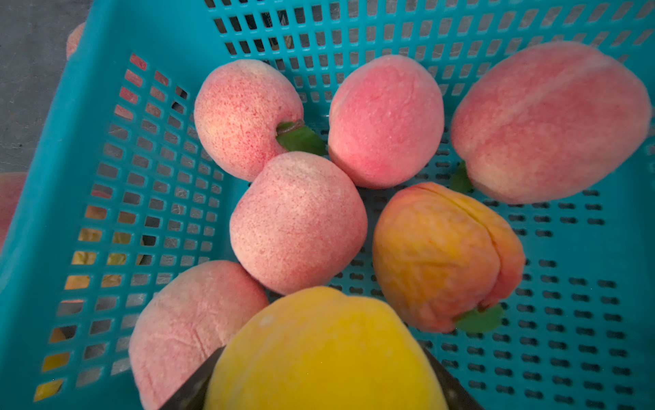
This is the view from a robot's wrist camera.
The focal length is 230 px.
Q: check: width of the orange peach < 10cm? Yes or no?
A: yes
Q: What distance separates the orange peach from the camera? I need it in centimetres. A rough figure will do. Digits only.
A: 10
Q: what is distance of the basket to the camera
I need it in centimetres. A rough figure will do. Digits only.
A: 11
